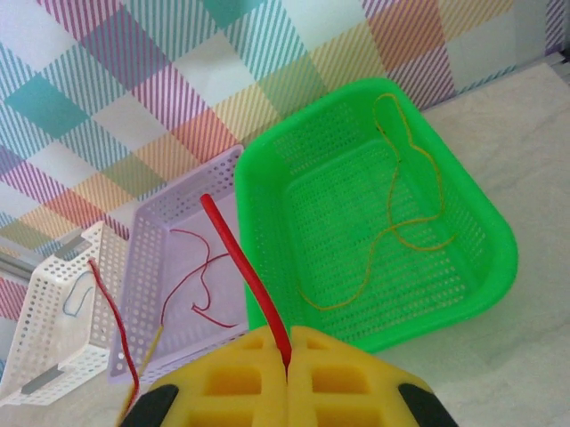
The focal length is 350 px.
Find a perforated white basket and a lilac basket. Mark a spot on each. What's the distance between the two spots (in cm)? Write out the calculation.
Perforated white basket: pixel (60, 349), depth ≈ 68.8 cm
Lilac basket: pixel (163, 255), depth ≈ 67.1 cm
Gap across the image ≈ 28.4 cm
Depth gap = 68.8 - 67.1 = 1.7 cm
Total distance = √(gap across the image² + depth gap²) = √(28.4² + 1.7²) = 28.5 cm
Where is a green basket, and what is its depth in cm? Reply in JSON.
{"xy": [313, 178], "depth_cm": 58.2}
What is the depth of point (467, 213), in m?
0.343
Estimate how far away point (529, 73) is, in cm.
49.0
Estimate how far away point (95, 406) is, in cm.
55.9
